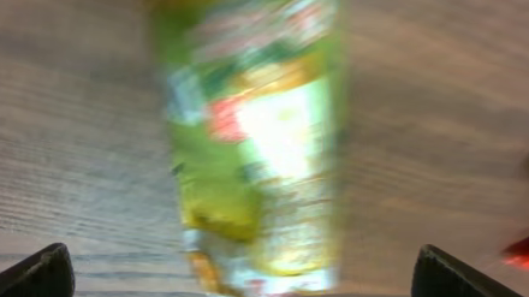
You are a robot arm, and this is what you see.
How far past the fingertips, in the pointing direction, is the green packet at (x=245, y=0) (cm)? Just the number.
8.8
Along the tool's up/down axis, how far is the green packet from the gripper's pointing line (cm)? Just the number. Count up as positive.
+5.1
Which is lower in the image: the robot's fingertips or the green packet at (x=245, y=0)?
the robot's fingertips
